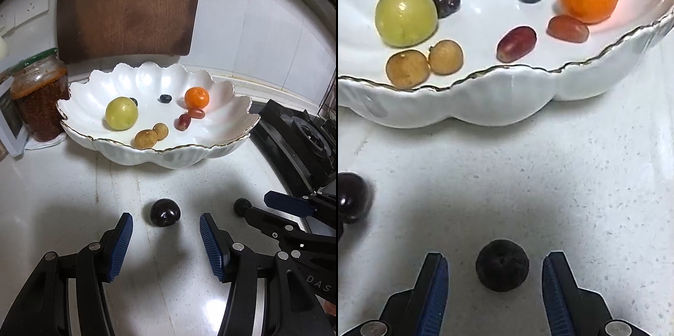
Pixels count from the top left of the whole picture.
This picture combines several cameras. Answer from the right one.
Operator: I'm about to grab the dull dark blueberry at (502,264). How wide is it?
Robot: 2.3 cm.
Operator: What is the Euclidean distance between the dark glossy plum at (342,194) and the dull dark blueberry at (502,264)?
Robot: 8.5 cm.
